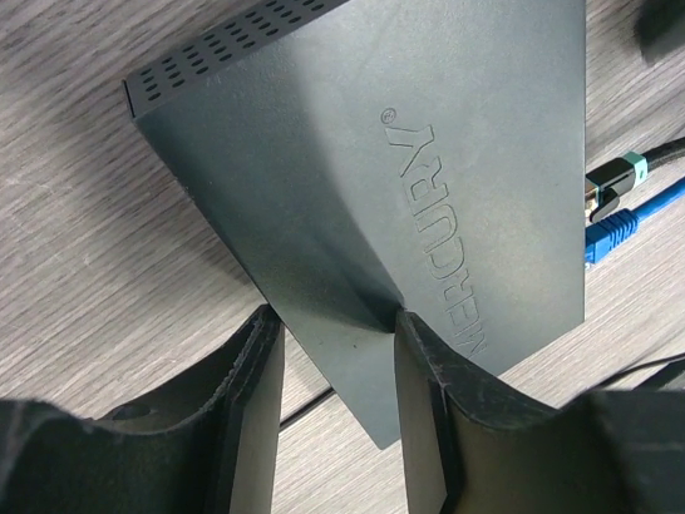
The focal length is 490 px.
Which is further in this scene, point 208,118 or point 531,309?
point 531,309

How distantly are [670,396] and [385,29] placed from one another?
8.4cm

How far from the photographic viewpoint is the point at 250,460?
91mm

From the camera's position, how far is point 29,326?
13.0 cm

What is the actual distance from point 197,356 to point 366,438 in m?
0.112

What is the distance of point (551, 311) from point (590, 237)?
0.031 m

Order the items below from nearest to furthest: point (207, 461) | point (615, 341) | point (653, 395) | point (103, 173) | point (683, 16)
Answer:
point (653, 395) < point (207, 461) < point (103, 173) < point (683, 16) < point (615, 341)

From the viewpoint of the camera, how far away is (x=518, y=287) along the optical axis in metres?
0.165

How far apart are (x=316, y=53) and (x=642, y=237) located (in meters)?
0.210

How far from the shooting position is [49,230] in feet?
0.382

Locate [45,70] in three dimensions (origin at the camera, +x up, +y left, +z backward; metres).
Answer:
(0.037, 0.059, -0.098)

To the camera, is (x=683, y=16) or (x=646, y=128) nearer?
(x=683, y=16)

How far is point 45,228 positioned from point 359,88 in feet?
0.263

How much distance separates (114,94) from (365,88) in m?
0.054

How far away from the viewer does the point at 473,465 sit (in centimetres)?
5.9

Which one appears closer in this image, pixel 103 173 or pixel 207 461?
pixel 207 461

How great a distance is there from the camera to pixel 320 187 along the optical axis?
0.111 meters

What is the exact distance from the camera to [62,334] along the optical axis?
13.5 centimetres

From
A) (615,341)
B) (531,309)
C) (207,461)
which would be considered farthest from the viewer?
(615,341)

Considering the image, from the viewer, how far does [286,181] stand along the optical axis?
0.107 metres

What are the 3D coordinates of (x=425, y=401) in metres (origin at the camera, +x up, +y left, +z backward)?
(-0.026, -0.015, -0.088)

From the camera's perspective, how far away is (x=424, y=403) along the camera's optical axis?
8.9 cm

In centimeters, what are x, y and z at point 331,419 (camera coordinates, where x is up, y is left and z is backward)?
(-7.1, 0.5, -21.6)
